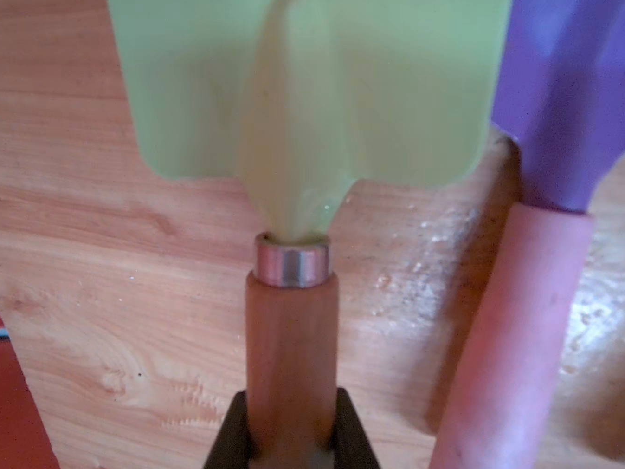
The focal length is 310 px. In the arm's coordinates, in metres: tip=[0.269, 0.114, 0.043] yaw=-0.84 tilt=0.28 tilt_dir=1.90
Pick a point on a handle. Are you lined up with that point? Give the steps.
Handle: pixel (508, 368)
Spot straight below the gripper: (289, 405)
Error right in the picture ~ 0.059 m
Error up in the picture ~ 0.017 m
Picture right, in the arm's axes = (cos(yaw), sin(yaw)) = (cos(-0.84), sin(-0.84)) = (0.667, -0.745)
Picture up, in the arm's axes = (-sin(yaw), cos(yaw)) = (0.745, 0.667)
Move = error right * picture right + error up * picture up = 0.059 * (0.667, -0.745) + 0.017 * (0.745, 0.667) = (0.052, -0.033) m
New position = tip + move = (0.269, 0.114) + (0.052, -0.033) = (0.321, 0.081) m
Length of the move = sqrt(0.052**2 + (-0.033)**2) = 0.062 m
Lined up (within 0.02 m)? 0.062 >= 0.02, so no
